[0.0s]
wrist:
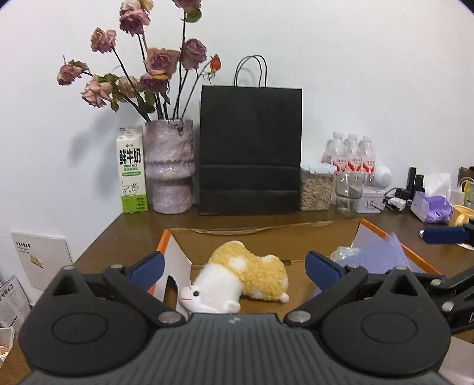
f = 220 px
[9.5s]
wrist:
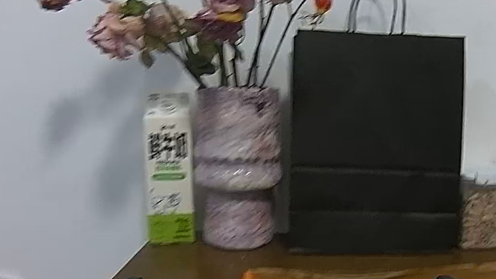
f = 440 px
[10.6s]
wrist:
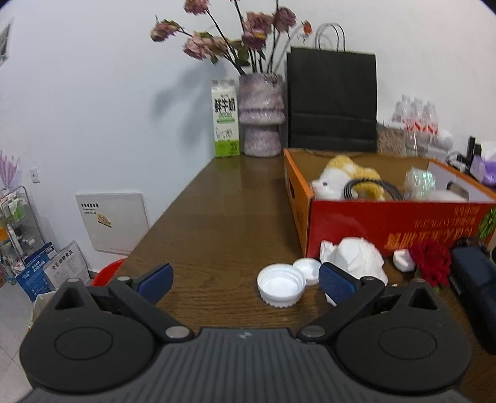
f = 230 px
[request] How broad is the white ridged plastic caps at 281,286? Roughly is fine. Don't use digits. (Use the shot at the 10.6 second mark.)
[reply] forty-one millimetres
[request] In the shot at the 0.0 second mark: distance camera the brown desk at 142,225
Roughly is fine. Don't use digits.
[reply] four hundred eighty-nine millimetres
